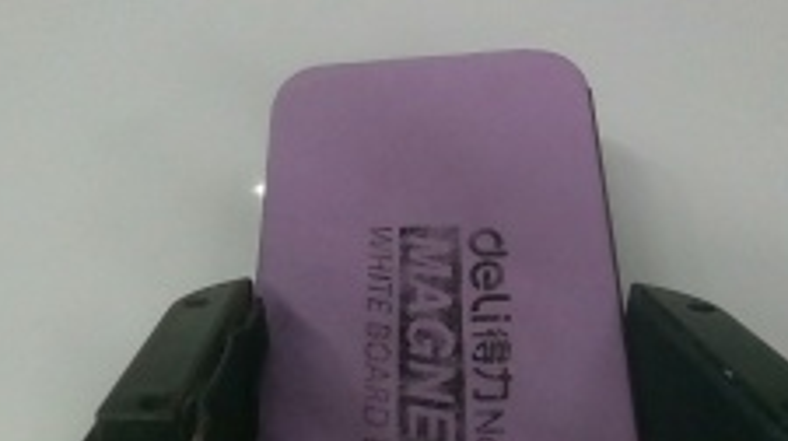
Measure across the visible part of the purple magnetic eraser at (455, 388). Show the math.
True size ~ 4.1 cm
Opposite edges: (264, 388), (628, 388)
Size in the image = 628 - 264 = 364 px
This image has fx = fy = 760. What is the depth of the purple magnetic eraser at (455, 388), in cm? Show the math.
Distance from the camera = focal length * true size / size in the image = 760 * 4.1 / 364 = 8.6 cm
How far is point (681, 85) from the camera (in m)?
0.15
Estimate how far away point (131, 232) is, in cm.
15.2
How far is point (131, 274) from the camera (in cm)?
14.7
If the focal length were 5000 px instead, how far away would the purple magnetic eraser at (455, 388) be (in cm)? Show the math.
Distance from the camera = focal length * true size / size in the image = 5000 * 4.1 / 364 = 56.3 cm
